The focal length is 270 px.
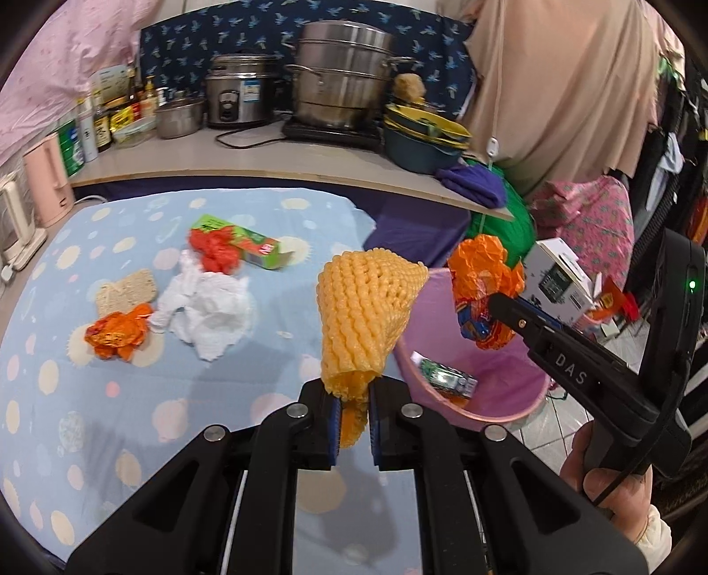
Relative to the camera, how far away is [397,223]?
73.9 centimetres

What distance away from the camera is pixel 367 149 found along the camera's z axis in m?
0.70

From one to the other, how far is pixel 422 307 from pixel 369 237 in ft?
1.28

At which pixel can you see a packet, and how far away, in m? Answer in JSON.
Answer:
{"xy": [447, 381], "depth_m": 0.434}

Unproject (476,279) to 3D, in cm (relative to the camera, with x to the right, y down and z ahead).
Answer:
(9.1, -0.6, 19.0)

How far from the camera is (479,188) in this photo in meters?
0.58

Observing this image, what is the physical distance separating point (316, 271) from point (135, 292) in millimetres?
266

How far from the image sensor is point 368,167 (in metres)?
0.61

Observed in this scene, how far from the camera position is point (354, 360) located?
88 millimetres

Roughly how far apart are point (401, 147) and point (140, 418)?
72.1cm

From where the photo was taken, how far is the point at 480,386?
0.43 metres

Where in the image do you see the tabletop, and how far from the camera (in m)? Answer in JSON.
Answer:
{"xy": [266, 354], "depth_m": 0.281}

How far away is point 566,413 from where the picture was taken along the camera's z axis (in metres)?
1.04

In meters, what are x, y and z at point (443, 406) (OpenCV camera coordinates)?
(0.091, 0.123, 0.252)

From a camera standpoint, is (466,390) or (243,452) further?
(466,390)

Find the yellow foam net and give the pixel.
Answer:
(365,319)

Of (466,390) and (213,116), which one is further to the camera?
(213,116)

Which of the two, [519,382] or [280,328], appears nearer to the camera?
[280,328]

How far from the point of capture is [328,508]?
185mm

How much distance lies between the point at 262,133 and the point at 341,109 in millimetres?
253
